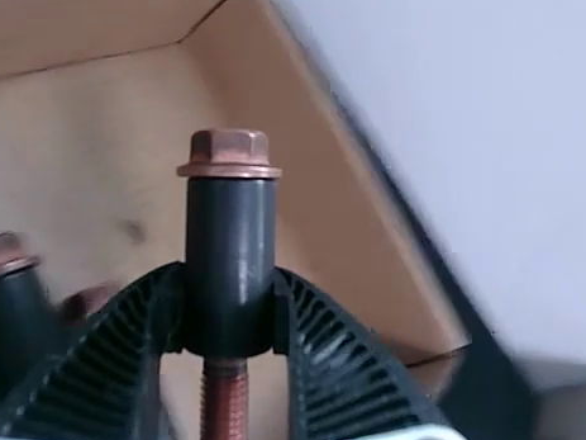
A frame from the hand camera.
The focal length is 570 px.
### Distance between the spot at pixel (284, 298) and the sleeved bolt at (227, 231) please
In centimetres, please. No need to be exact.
The distance is about 2 centimetres.

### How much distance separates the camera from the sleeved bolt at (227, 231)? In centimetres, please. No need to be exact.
The camera is 12 centimetres from the sleeved bolt at (227, 231).

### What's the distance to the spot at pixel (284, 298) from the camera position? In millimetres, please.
About 122 millimetres.

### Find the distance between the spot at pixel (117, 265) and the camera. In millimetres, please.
I'd estimate 193 millimetres.

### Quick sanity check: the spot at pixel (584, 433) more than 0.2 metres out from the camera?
yes

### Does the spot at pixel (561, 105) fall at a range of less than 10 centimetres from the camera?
no

